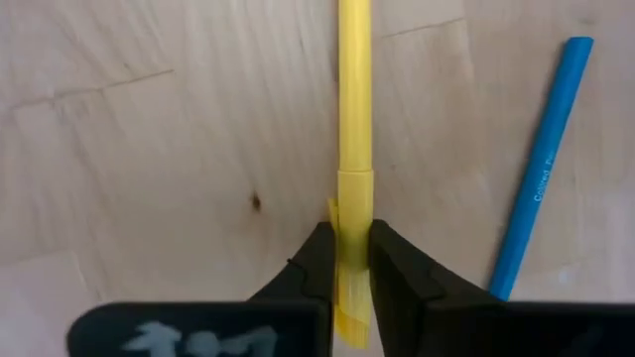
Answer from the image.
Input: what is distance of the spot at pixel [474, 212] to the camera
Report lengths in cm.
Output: 10.5
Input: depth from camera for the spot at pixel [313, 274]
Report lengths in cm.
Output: 6.8
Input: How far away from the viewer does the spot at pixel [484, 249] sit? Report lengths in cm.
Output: 10.8
